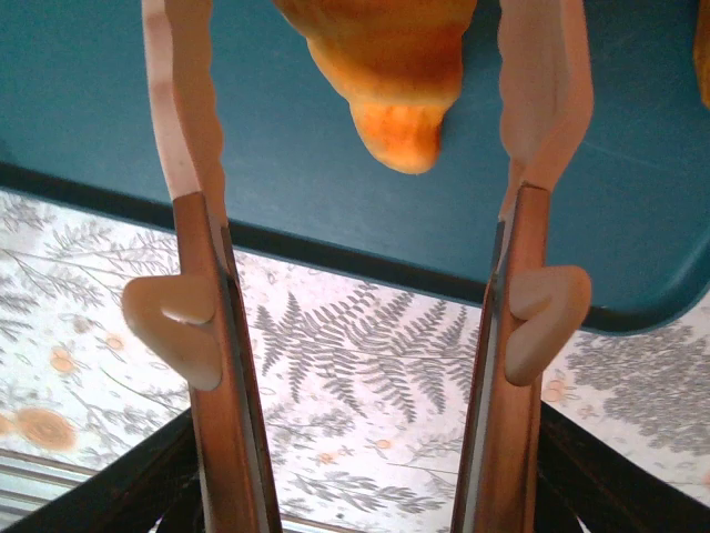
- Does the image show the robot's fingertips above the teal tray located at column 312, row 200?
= no
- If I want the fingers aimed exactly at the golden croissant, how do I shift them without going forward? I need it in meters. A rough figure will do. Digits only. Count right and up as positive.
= 0.01, 0.07
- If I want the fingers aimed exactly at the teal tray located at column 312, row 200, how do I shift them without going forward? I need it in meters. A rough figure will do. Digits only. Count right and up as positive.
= -0.02, 0.01
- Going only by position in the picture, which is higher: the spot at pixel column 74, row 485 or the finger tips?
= the finger tips
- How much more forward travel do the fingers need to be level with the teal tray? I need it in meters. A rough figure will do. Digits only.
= 0.12
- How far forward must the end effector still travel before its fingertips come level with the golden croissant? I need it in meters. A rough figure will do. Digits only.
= 0.08
